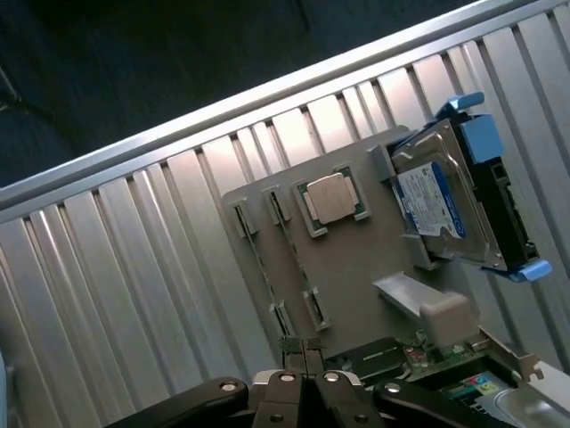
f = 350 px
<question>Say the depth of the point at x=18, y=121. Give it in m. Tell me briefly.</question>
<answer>The point at x=18, y=121 is at a depth of 1.217 metres.</answer>
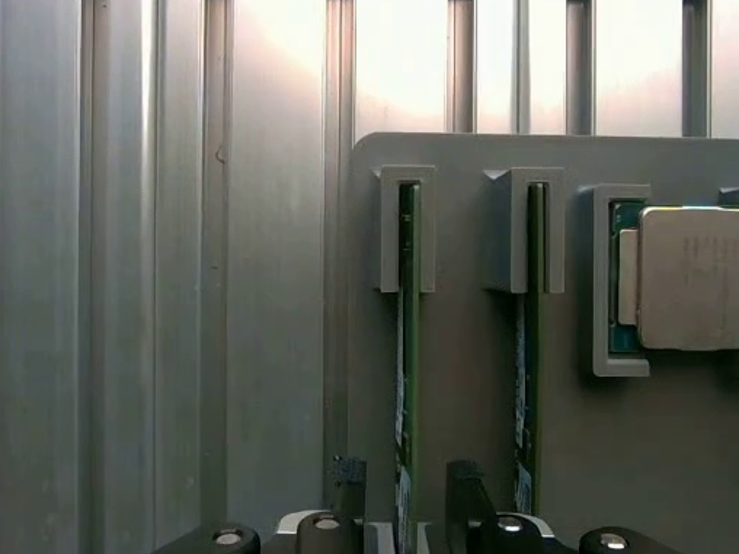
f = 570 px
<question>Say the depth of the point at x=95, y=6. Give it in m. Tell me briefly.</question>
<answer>The point at x=95, y=6 is at a depth of 0.187 metres.</answer>
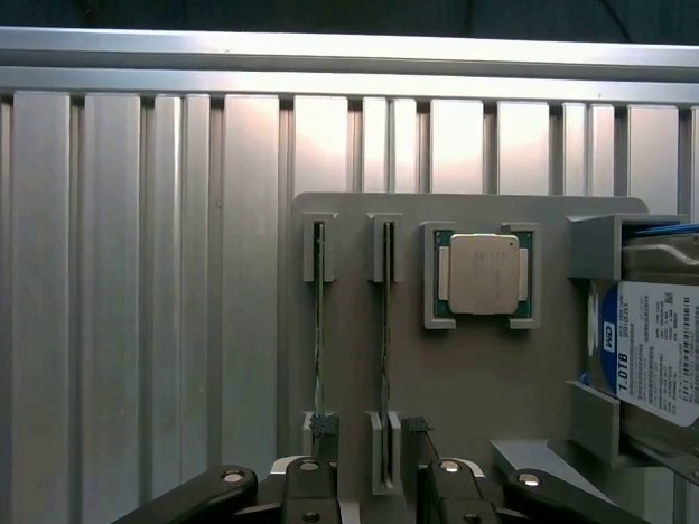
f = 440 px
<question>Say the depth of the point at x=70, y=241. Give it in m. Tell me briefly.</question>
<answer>The point at x=70, y=241 is at a depth of 0.251 metres.</answer>
